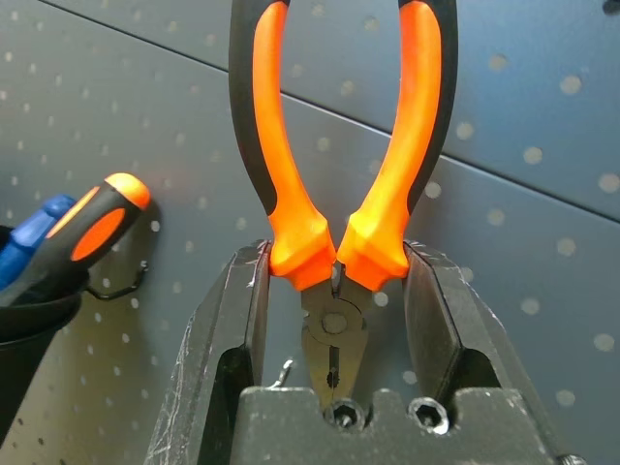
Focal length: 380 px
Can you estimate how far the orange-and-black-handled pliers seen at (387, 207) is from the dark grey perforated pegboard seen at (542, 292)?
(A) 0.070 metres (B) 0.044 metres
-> A
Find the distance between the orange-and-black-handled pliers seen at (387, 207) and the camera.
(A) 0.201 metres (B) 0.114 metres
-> B
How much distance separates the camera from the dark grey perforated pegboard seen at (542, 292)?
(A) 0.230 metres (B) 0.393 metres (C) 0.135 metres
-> C
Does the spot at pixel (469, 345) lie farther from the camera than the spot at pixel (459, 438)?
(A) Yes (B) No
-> A
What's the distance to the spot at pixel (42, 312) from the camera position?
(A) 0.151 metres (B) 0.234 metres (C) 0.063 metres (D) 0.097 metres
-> A
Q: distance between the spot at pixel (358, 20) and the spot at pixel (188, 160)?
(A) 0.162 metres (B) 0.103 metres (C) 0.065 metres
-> B
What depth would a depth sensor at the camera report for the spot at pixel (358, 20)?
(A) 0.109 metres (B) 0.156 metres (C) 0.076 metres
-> B
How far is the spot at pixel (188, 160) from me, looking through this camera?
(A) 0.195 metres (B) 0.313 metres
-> A
